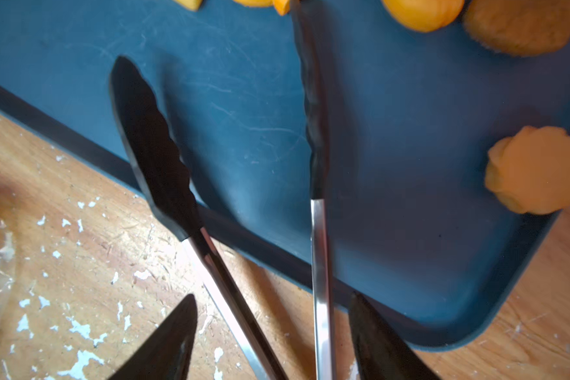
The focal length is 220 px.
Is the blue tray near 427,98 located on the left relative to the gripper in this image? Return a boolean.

False

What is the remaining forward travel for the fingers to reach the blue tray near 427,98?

It's 0.072 m.

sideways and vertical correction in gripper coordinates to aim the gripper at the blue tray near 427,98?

You'd move 0.088 m right and 0.071 m up.

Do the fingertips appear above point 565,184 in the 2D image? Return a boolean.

False.

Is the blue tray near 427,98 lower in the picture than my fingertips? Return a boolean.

False.

